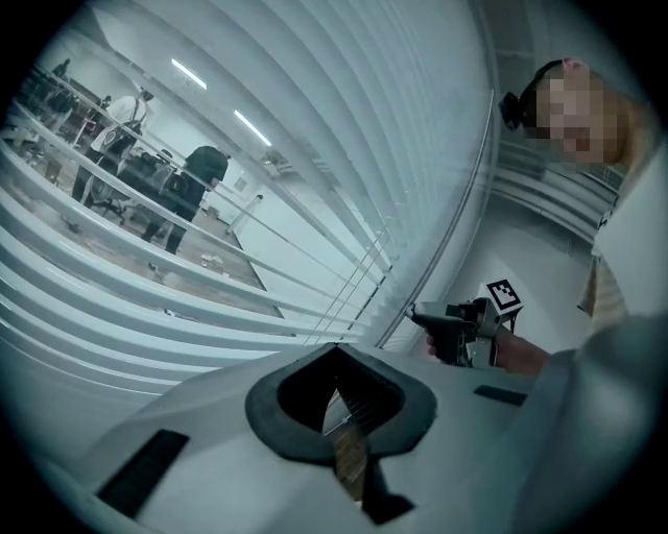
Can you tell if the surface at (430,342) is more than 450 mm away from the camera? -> No
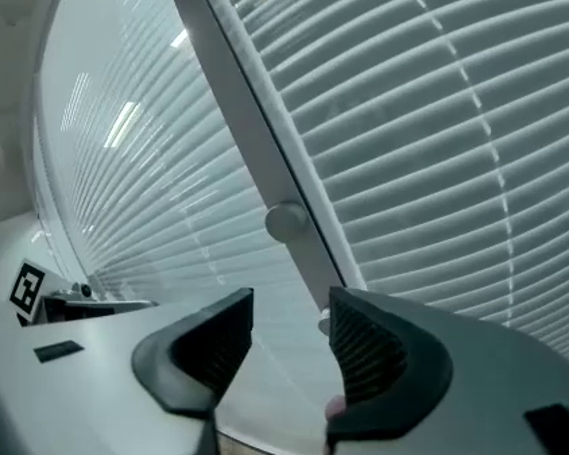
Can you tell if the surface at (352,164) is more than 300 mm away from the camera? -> No
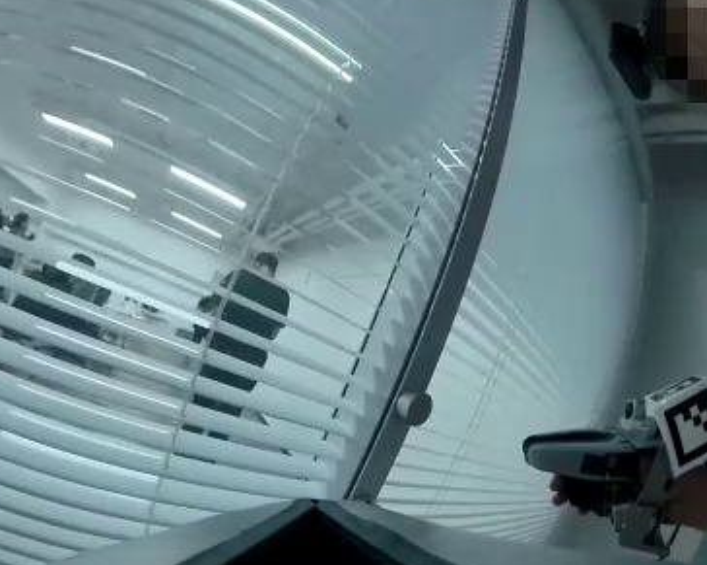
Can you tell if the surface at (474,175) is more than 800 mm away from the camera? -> No
